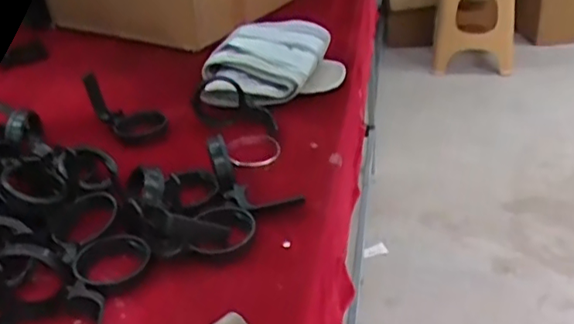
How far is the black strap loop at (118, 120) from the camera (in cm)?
82.4
